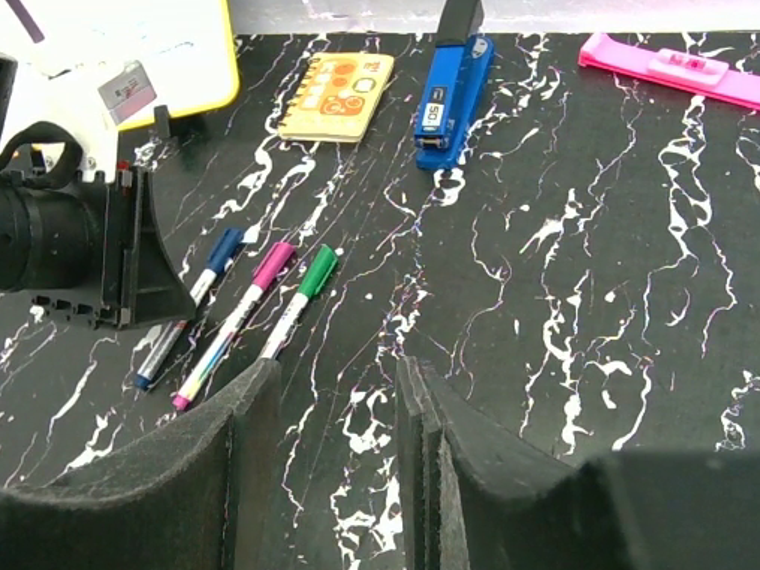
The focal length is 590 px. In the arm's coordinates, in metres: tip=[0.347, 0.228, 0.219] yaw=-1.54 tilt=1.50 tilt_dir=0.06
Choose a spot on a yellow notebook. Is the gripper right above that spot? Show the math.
Yellow notebook: pixel (332, 105)
Going straight down, the gripper lands at: (457, 544)
Error right in the image: about -0.068 m
Error up in the image: about 0.359 m
Image right, in the arm's axes = (cos(yaw), sin(yaw)) = (cos(-1.54), sin(-1.54)) = (0.031, -1.000)
Image up, in the arm's axes = (-sin(yaw), cos(yaw)) = (1.000, 0.031)
Move = error right * image right + error up * image up = -0.068 * (0.031, -1.000) + 0.359 * (1.000, 0.031) = (0.357, 0.079) m
New position = tip + move = (0.347, 0.228) + (0.357, 0.079) = (0.704, 0.307) m
Distance to move = sqrt(0.357^2 + 0.079^2) = 0.366 m
Lined up (within 0.02 m)? 0.366 >= 0.02, so no
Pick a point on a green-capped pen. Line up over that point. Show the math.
Green-capped pen: pixel (323, 265)
Going straight down, the gripper lands at: (457, 544)
Error right in the image: about -0.074 m
Error up in the image: about 0.189 m
Image right, in the arm's axes = (cos(yaw), sin(yaw)) = (cos(-1.54), sin(-1.54)) = (0.031, -1.000)
Image up, in the arm's axes = (-sin(yaw), cos(yaw)) = (1.000, 0.031)
Move = error right * image right + error up * image up = -0.074 * (0.031, -1.000) + 0.189 * (1.000, 0.031) = (0.187, 0.080) m
New position = tip + move = (0.347, 0.228) + (0.187, 0.080) = (0.534, 0.308) m
Distance to move = sqrt(0.187^2 + 0.080^2) = 0.203 m
Already lined up (within 0.02 m)? 0.203 >= 0.02, so no
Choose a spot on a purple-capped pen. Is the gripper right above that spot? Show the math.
Purple-capped pen: pixel (276, 258)
Going straight down, the gripper lands at: (457, 544)
Error right in the image: about -0.111 m
Error up in the image: about 0.205 m
Image right, in the arm's axes = (cos(yaw), sin(yaw)) = (cos(-1.54), sin(-1.54)) = (0.031, -1.000)
Image up, in the arm's axes = (-sin(yaw), cos(yaw)) = (1.000, 0.031)
Move = error right * image right + error up * image up = -0.111 * (0.031, -1.000) + 0.205 * (1.000, 0.031) = (0.202, 0.117) m
New position = tip + move = (0.347, 0.228) + (0.202, 0.117) = (0.549, 0.345) m
Distance to move = sqrt(0.202^2 + 0.117^2) = 0.233 m
Lined up (within 0.02 m)? 0.233 >= 0.02, so no
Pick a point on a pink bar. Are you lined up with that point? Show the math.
Pink bar: pixel (682, 71)
Going straight down, the gripper lands at: (457, 544)
Error right in the image: about 0.200 m
Error up in the image: about 0.306 m
Image right, in the arm's axes = (cos(yaw), sin(yaw)) = (cos(-1.54), sin(-1.54)) = (0.031, -1.000)
Image up, in the arm's axes = (-sin(yaw), cos(yaw)) = (1.000, 0.031)
Move = error right * image right + error up * image up = 0.200 * (0.031, -1.000) + 0.306 * (1.000, 0.031) = (0.312, -0.191) m
New position = tip + move = (0.347, 0.228) + (0.312, -0.191) = (0.659, 0.037) m
Distance to move = sqrt(0.312^2 + (-0.191)^2) = 0.366 m
Lined up (within 0.02 m)? 0.366 >= 0.02, so no
